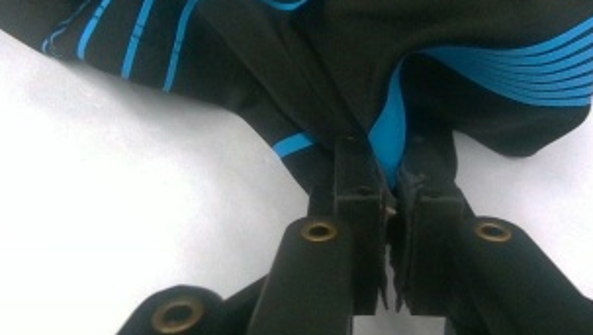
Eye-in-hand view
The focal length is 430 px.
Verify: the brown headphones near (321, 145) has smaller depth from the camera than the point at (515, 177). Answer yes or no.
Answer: I can't tell, because I don't see any brown headphones.
